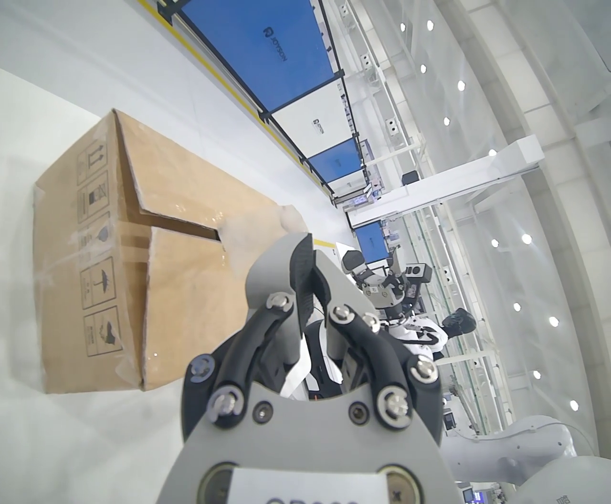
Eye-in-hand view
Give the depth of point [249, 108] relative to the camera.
Approximately 2701 mm.

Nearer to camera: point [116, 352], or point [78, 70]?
Point [116, 352].

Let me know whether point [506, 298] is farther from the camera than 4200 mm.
Yes.

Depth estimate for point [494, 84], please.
Approximately 4009 mm.

